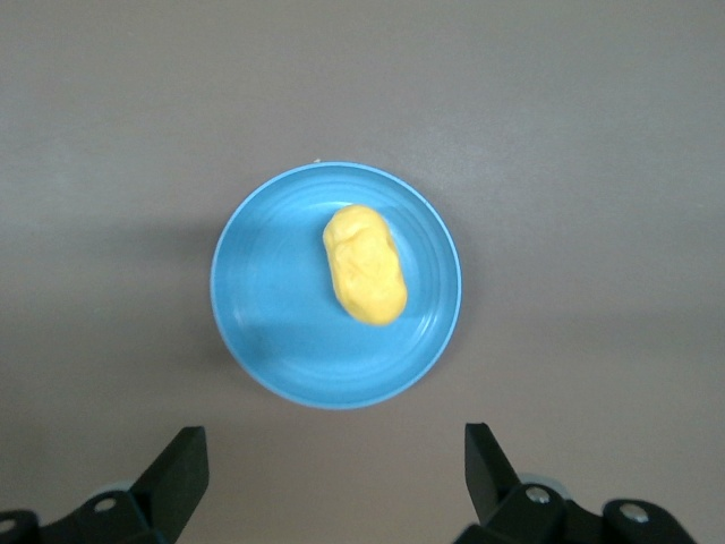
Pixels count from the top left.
Is my end effector aligned on the potato at (x=364, y=260) inside 2.9 cm?
A) Yes B) No
-> B
Is my end effector aligned on the plate at (x=286, y=328) inside 3 cm?
A) No B) Yes
-> A
Along the viewing direction, how far away is the plate at (x=286, y=328)?
A) 19.8 cm B) 36.7 cm
-> B
How far ahead, along the approach direction, is the potato at (x=364, y=260) from the gripper fingers?
A) 15.3 cm B) 7.3 cm
-> A
